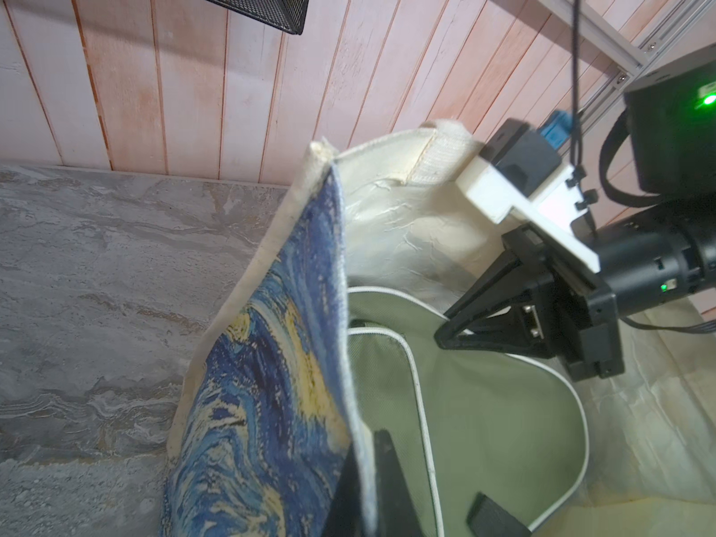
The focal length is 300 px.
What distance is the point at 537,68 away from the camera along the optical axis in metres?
0.56

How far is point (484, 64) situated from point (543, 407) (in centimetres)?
52.3

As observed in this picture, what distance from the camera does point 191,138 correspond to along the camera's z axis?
0.45 m

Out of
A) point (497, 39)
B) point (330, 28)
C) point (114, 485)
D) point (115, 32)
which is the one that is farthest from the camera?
point (497, 39)

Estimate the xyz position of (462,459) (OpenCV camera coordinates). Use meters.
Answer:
(0.077, 0.131, 0.214)

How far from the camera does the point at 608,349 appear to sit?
15.4cm

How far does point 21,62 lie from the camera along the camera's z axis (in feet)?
1.08

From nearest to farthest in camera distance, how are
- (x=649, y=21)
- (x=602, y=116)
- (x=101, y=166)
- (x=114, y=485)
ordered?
(x=114, y=485) → (x=101, y=166) → (x=649, y=21) → (x=602, y=116)

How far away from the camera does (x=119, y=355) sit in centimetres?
30.3

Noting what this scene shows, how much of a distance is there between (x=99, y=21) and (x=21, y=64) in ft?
0.30

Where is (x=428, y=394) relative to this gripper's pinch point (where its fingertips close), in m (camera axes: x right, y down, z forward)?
(0.049, 0.037, 0.130)

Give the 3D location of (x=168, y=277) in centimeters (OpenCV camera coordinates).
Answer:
(-22.1, 1.1, 36.4)

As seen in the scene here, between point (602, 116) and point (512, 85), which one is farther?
point (602, 116)

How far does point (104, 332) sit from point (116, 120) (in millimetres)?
257

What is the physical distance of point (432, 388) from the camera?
22.6cm

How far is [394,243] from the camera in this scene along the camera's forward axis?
203 millimetres

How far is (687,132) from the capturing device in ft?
0.46

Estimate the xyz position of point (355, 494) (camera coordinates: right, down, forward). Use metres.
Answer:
(-0.001, 0.047, 0.066)

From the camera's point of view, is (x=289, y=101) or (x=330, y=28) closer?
(x=330, y=28)

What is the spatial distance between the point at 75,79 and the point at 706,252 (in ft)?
1.87

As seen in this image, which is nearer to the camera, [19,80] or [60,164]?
[19,80]

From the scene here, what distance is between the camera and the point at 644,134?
15.4cm

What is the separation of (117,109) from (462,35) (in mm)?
491

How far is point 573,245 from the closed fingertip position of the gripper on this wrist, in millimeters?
137

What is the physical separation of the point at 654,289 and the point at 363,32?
0.43m

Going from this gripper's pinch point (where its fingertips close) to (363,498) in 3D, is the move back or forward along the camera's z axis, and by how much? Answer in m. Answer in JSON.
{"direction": "back", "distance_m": 0.029}

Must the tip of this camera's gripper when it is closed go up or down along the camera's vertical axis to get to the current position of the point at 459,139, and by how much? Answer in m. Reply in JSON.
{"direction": "up", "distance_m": 0.109}
